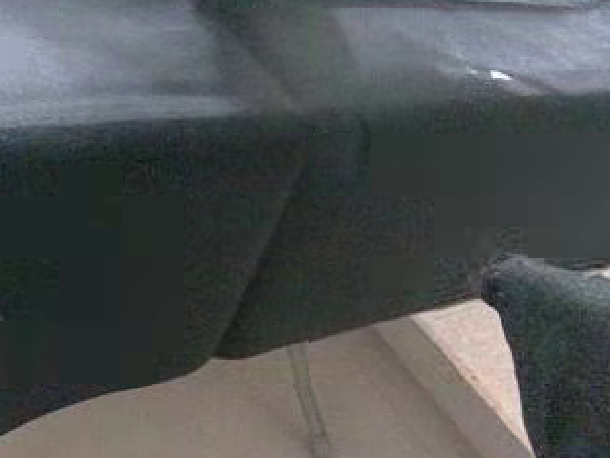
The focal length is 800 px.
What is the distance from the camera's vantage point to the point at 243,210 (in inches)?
9.33

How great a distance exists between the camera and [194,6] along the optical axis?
0.251 meters

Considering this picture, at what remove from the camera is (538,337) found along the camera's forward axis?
0.320ft

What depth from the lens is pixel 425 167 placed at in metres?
0.279

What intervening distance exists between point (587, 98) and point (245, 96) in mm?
158

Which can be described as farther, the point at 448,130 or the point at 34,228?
the point at 448,130

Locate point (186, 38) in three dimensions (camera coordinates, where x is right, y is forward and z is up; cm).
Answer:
(-3.6, 23.6, 5.7)

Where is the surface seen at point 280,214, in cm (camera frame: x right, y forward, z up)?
(-0.8, 24.9, 0.5)

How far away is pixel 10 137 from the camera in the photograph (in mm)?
180

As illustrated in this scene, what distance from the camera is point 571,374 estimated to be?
90 mm

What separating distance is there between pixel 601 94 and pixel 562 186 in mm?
40

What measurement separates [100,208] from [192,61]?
5.4 cm

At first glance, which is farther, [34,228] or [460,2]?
[460,2]

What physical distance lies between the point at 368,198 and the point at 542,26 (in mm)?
141

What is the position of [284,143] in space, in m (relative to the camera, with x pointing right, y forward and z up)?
(-0.007, 0.233, 0.025)

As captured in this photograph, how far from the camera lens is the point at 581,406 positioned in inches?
3.43

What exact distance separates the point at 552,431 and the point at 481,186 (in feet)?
0.733

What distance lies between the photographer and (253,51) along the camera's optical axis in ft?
0.801

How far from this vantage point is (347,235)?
278 millimetres

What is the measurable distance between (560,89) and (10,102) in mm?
213
